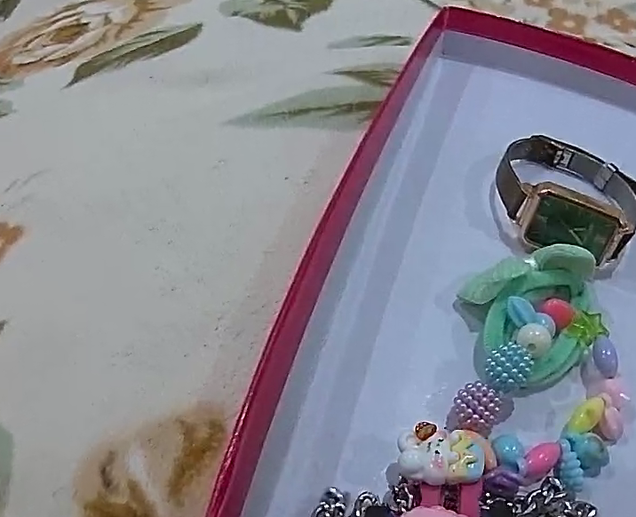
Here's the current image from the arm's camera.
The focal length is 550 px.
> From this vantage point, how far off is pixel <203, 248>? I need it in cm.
Approximately 19.6 centimetres
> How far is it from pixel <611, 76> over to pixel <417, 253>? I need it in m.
Approximately 0.161 metres
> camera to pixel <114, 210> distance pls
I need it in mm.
Approximately 229 millimetres
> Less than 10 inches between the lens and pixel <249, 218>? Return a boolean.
True
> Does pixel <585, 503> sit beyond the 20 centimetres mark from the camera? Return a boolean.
False
